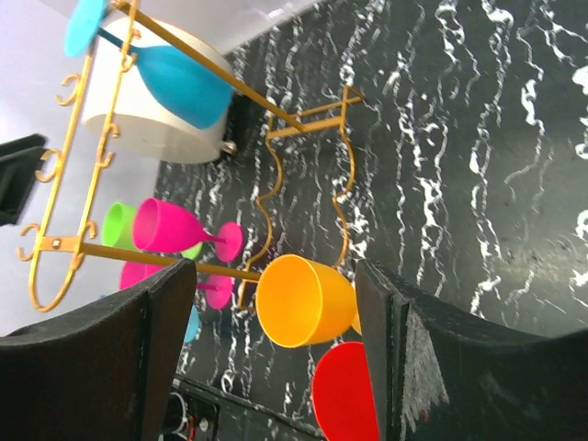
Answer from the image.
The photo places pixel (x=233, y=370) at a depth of 58.9 cm.
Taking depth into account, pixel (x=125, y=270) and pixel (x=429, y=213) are 45.3 cm apart.
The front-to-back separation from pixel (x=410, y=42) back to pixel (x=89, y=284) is 31.0 cm.
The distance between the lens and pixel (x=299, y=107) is 62.8 cm.
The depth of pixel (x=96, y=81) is 58.4 cm.
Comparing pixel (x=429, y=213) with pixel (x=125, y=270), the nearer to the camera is pixel (x=429, y=213).
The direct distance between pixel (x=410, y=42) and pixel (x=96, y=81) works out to 49.3 cm.
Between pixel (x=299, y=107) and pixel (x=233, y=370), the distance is 45.6 cm.
